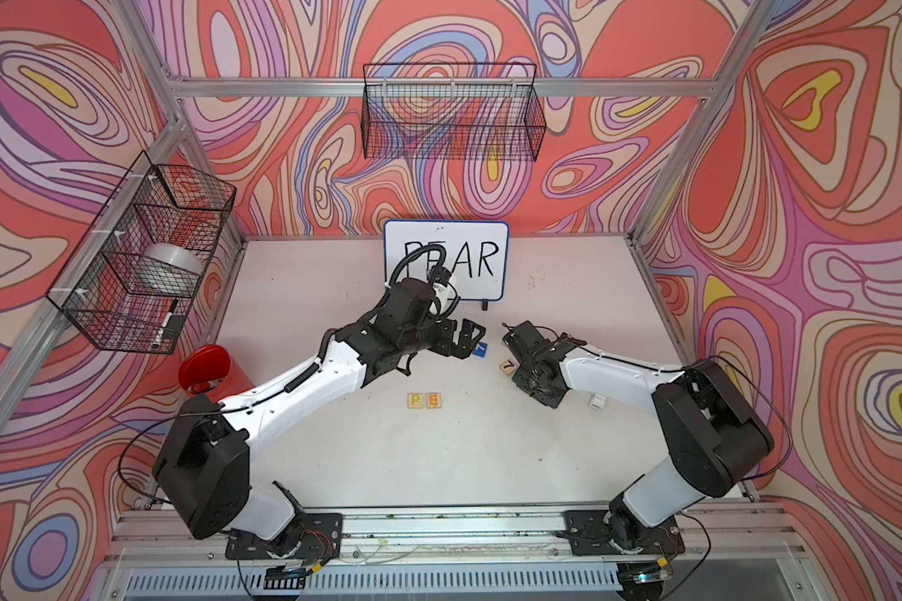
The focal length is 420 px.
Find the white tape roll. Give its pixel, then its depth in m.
(166, 267), 0.706 m
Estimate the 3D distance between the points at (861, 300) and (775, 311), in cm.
15.2
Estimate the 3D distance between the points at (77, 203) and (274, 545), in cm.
63.1
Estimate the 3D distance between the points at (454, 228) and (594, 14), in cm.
50.9
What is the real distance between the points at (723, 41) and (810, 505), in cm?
88.4
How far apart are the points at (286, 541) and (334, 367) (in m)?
0.328
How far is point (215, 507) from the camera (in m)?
0.419
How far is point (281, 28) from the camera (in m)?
0.841
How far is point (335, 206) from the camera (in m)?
1.186
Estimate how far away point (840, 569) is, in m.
0.676
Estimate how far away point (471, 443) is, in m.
0.862
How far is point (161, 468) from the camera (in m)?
0.450
